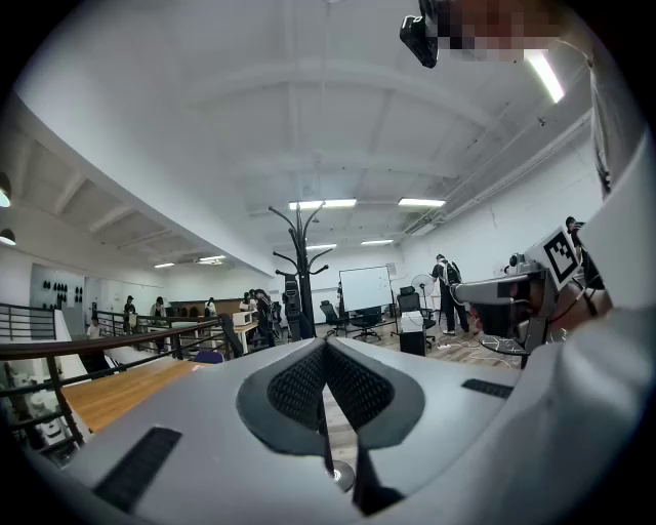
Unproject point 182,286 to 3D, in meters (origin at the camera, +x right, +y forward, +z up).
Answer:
(-5.138, 4.369, -0.859)

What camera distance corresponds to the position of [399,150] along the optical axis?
96.83 inches

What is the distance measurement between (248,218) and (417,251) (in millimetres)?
5859

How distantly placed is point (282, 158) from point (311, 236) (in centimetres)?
324.4

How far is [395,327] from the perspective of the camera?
3.874m

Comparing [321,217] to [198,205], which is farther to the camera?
[321,217]

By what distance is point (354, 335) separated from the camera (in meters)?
3.906

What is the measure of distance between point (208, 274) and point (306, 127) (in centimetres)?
550.4

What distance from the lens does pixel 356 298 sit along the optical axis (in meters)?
3.305

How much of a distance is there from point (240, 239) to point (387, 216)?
4.440 m

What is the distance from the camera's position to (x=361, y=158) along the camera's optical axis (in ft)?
8.714

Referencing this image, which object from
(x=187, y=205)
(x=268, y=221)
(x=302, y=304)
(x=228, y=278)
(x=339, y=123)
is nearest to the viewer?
(x=302, y=304)

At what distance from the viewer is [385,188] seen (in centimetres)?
355.8

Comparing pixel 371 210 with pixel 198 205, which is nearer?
pixel 198 205

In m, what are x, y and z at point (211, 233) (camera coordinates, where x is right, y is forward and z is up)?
(-1.751, 2.044, 0.455)

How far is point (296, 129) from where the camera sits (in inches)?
77.10

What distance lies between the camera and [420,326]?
197.8 centimetres

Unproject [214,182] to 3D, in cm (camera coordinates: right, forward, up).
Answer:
(-189.5, 213.3, 138.4)

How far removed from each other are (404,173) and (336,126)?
198.6cm

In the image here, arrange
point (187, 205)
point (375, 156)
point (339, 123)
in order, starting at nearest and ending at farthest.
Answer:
1. point (187, 205)
2. point (339, 123)
3. point (375, 156)

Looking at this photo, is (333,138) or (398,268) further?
(398,268)

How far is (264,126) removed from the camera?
1801mm

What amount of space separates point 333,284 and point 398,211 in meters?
3.386
